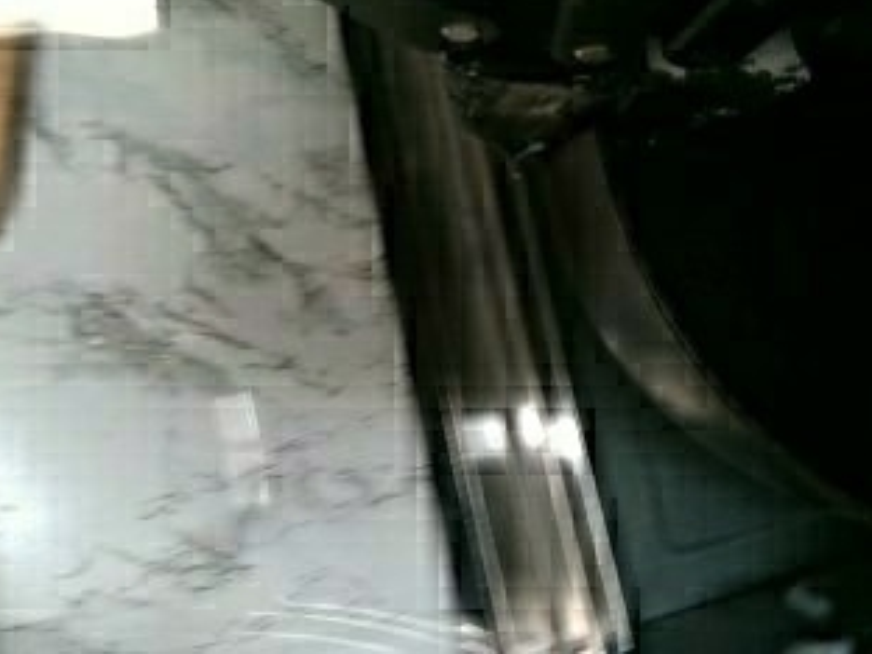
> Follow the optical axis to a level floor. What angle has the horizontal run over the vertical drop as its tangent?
21 degrees
